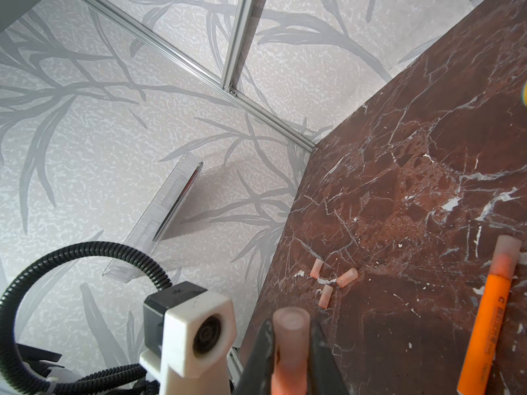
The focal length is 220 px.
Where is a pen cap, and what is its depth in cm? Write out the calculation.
Location: (507, 244)
Opposite edges: (500, 276), (510, 236)
Apparent size = sqrt((510 - 500)^2 + (276 - 236)^2) = 41 px
Real size ≈ 3.4 cm
Distance = focal length * real size / apparent size = 220 * 3.4 / 41 = 18.2 cm
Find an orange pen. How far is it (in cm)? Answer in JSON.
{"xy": [480, 352], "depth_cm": 17.9}
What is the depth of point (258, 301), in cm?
67.7
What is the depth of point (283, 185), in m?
0.874
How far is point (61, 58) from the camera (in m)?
0.659
